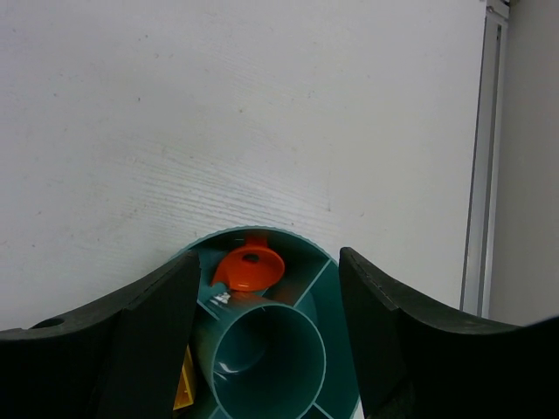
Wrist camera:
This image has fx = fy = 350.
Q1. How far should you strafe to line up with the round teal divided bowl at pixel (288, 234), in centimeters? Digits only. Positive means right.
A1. 1.0

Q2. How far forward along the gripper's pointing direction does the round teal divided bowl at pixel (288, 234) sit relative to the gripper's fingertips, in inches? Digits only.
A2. 1.9

